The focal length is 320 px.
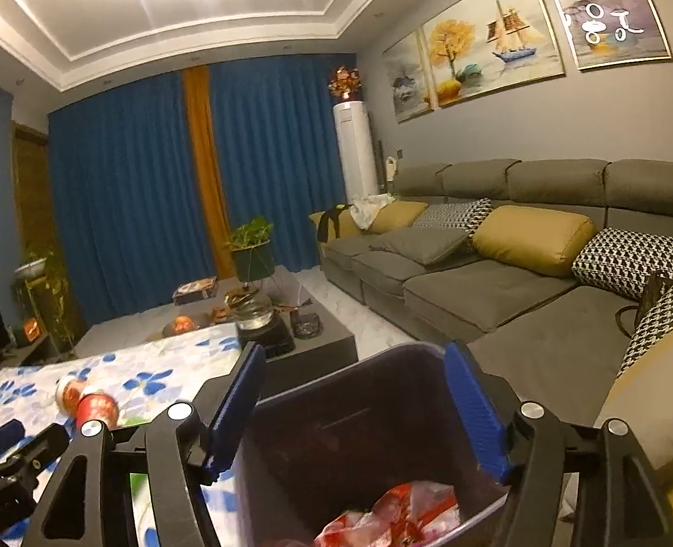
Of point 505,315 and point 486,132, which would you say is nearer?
point 505,315

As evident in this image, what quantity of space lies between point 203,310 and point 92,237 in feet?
7.757

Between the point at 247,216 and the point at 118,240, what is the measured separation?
1.462 m

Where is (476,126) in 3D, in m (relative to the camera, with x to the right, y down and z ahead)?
(1.010, -1.076, 2.017)

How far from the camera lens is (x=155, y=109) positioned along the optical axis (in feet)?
8.817

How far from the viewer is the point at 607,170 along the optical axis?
1054mm

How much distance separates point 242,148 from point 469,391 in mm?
3487

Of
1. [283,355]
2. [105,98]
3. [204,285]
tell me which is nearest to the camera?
[283,355]

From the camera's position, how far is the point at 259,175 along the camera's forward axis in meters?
3.255

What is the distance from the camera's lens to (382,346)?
67.98 inches

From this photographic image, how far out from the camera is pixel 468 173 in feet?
6.550

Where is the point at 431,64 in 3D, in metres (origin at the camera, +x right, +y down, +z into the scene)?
(0.773, -1.742, 2.194)

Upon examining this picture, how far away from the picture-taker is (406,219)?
229.1 centimetres

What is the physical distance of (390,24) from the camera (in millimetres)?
2468

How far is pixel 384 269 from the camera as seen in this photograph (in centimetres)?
177.5

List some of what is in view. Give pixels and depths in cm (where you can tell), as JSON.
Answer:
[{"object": "grey sofa", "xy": [486, 282], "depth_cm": 130.8}, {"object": "bin", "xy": [356, 448], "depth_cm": 35.1}, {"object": "glass kettle", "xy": [254, 313]}, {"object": "dark coffee table", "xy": [332, 333], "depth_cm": 109.7}, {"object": "red cup", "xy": [98, 407], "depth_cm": 31.0}]

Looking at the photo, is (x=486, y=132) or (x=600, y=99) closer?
(x=600, y=99)

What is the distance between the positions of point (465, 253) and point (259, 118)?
2611mm
